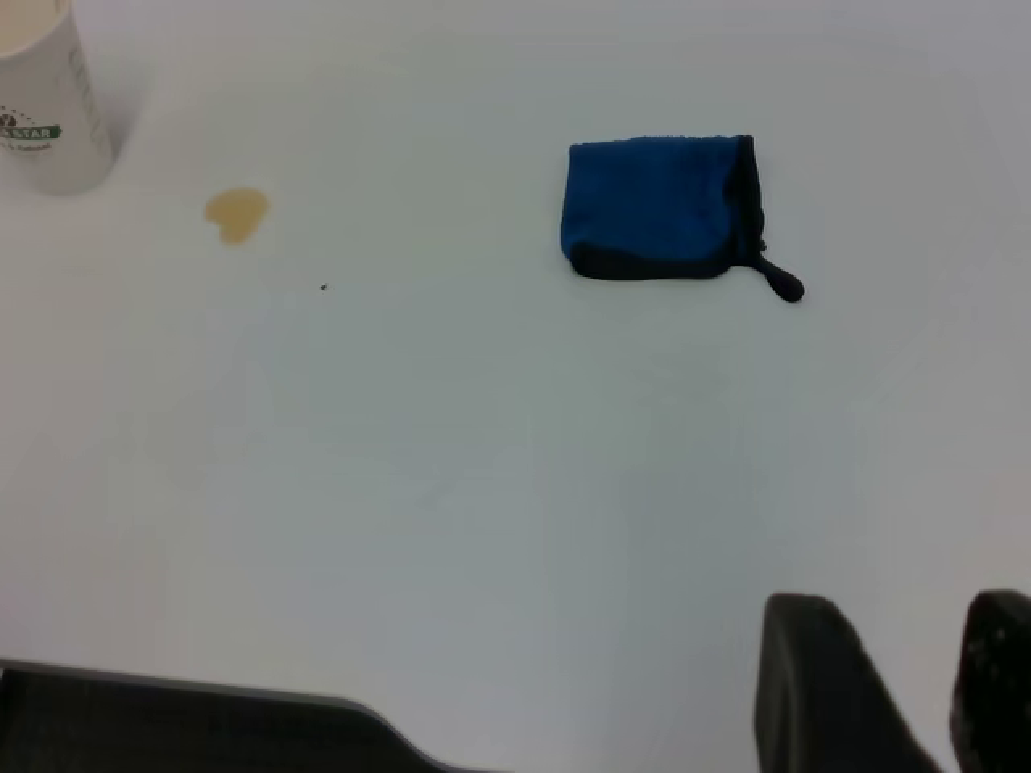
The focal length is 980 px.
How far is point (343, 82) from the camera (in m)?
0.70
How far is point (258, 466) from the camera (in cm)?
53.6
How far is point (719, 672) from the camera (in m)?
0.47
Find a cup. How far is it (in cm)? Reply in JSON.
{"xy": [49, 97], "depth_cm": 58.1}
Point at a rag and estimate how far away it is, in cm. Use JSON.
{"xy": [651, 205], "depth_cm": 62.2}
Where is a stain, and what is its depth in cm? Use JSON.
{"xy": [236, 213], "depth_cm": 63.6}
